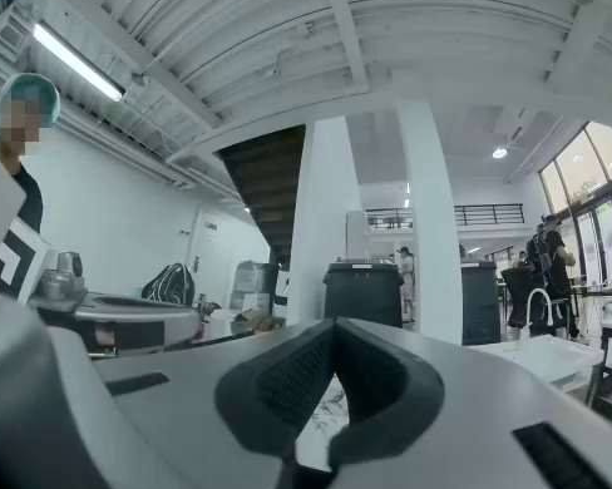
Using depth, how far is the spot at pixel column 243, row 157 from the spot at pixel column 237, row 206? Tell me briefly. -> Looks like 2.05 meters.
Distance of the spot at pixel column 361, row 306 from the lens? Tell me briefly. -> Approximately 1.21 meters.
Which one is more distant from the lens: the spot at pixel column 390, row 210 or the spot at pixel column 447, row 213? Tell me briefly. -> Farther: the spot at pixel column 390, row 210
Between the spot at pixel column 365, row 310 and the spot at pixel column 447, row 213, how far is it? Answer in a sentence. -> That's roughly 0.79 meters.
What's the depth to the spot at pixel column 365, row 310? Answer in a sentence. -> The depth is 1.19 meters.
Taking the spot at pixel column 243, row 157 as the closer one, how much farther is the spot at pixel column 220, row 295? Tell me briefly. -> About 1.58 meters.
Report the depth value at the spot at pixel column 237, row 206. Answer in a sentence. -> The spot at pixel column 237, row 206 sits about 4.17 meters away.
